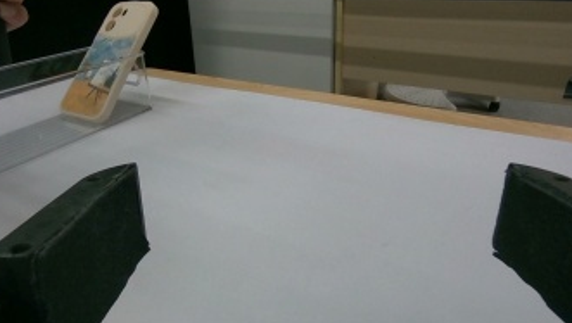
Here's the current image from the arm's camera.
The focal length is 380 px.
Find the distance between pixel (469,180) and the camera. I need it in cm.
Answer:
The camera is 31.0 centimeters from pixel (469,180).
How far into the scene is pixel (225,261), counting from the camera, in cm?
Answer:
23.8 centimeters, roughly.
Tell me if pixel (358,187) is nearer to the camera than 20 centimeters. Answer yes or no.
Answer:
no
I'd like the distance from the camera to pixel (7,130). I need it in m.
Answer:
I'd say 0.426 meters.
